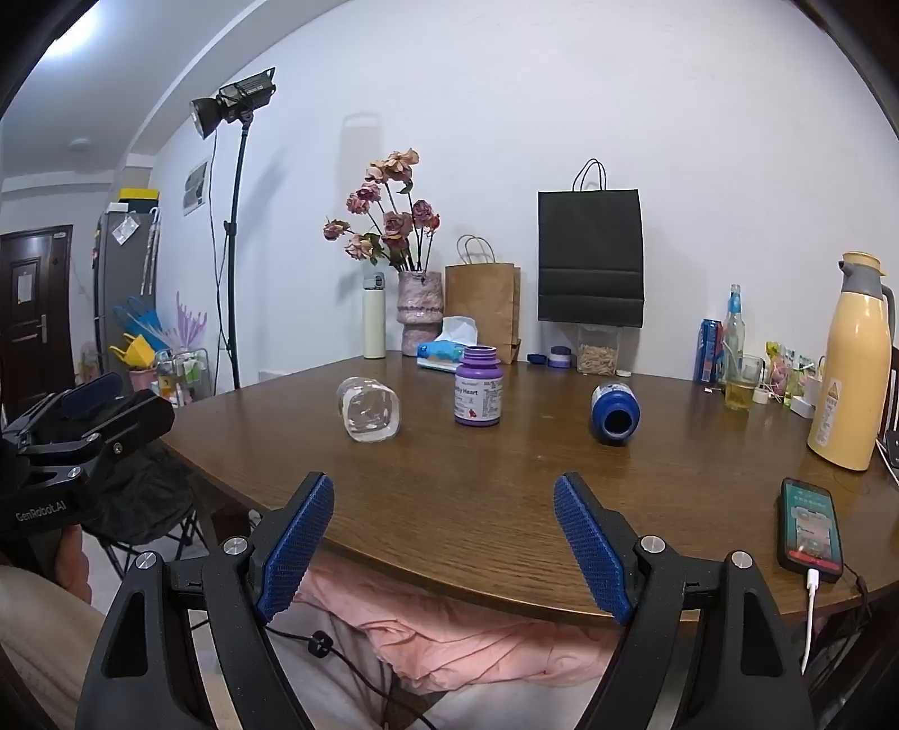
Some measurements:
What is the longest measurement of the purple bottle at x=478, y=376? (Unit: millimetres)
about 104 mm

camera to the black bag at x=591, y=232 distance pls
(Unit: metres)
about 0.689 m

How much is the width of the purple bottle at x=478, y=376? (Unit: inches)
about 2.4 in

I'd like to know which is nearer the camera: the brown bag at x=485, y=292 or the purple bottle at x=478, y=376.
the purple bottle

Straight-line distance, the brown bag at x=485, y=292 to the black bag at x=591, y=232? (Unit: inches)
about 12.9 in

